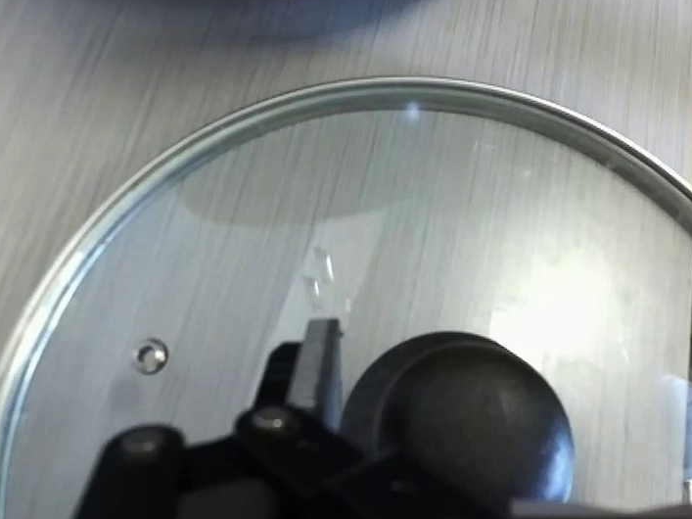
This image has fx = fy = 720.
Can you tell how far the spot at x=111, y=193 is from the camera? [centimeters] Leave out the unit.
24.3
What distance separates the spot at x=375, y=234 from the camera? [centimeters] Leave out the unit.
23.9
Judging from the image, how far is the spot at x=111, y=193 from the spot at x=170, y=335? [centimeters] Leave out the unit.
5.4
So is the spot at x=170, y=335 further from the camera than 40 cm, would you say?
No.
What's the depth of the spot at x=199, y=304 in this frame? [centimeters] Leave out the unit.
22.9
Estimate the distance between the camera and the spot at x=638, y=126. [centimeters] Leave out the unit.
25.7
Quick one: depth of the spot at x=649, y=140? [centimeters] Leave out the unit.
25.5
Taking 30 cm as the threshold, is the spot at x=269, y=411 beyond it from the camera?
No.
